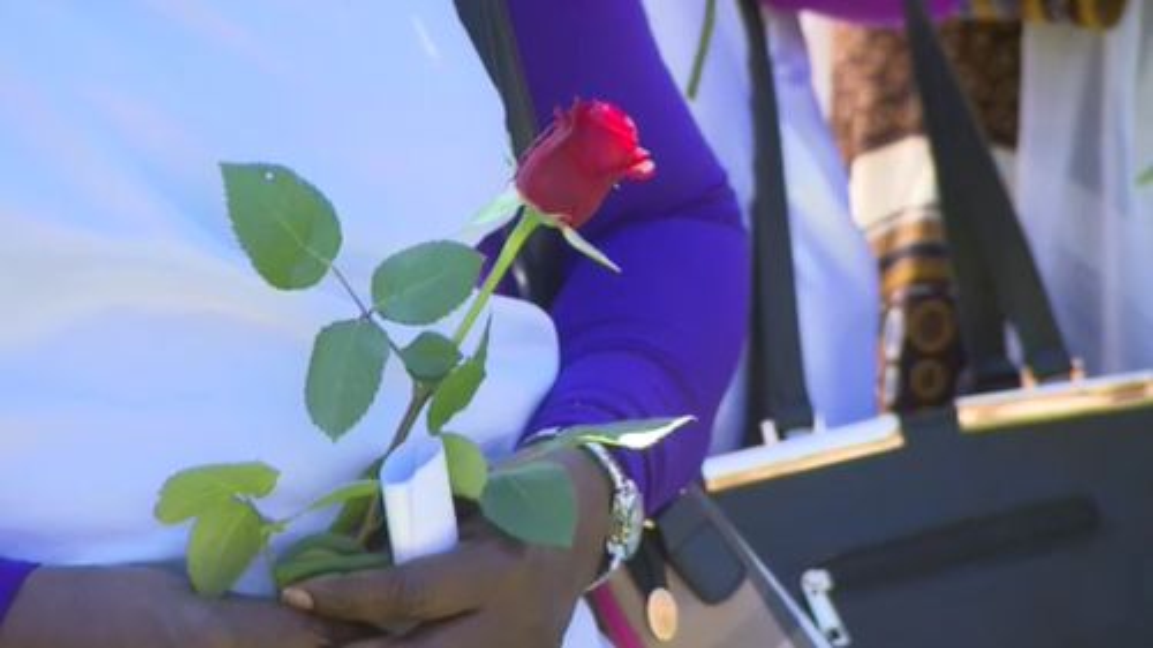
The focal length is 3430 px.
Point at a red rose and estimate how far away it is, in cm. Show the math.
Location: (582, 162)
Edges: (526, 201), (632, 123)
Size in the image = sqrt((632 - 526)^2 + (201 - 123)^2) = 132 px
Real size: about 5.8 cm
Depth = focal length * real size / size in the image = 3430 * 5.8 / 132 = 150.7 cm
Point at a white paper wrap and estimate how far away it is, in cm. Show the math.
Location: (418, 499)
Edges: (413, 434), (420, 556)
Size in the image = sqrt((420 - 413)^2 + (556 - 434)^2) = 122 px
Real size: about 5.4 cm
Depth = focal length * real size / size in the image = 3430 * 5.4 / 122 = 151.8 cm
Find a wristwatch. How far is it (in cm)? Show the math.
Location: (619, 515)
Edges: (603, 446), (621, 563)
Size in the image = sqrt((621 - 603)^2 + (563 - 446)^2) = 118 px
Real size: about 6.1 cm
Depth = focal length * real size / size in the image = 3430 * 6.1 / 118 = 177.3 cm
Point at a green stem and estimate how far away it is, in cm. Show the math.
Location: (457, 340)
Edges: (358, 540), (531, 211)
Size in the image = sqrt((531 - 358)^2 + (540 - 211)^2) = 372 px
Real size: about 16.6 cm
Depth = focal length * real size / size in the image = 3430 * 16.6 / 372 = 153.1 cm
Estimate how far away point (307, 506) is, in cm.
155.0
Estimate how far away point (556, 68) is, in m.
1.911
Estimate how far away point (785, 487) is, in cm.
223.8
